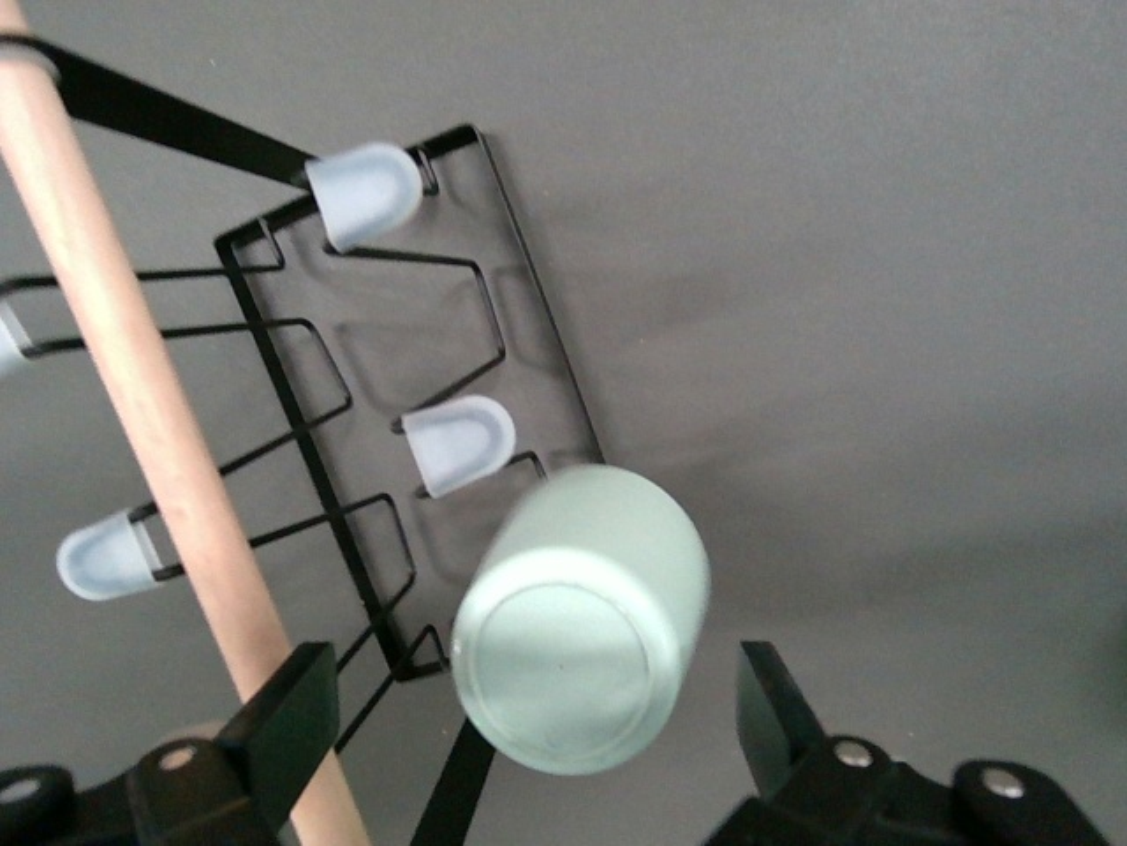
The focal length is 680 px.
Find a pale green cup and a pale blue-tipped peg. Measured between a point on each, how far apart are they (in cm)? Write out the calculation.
Pale green cup: at (581, 617), depth ≈ 16.1 cm
Pale blue-tipped peg: at (455, 443), depth ≈ 16.0 cm
Offset in the image plane ≈ 5.1 cm
Depth offset = 16.1 − 16.0 = 0.1 cm
Distance = √(offset in the image plane² + depth offset²) = √(5.1² + 0.1²) = 5.1 cm
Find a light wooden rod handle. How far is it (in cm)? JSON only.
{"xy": [150, 425], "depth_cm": 14.1}
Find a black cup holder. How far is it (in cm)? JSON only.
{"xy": [379, 443], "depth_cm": 32.4}
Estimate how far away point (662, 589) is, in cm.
17.0
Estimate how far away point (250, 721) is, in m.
0.117
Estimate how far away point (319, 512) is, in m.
0.330
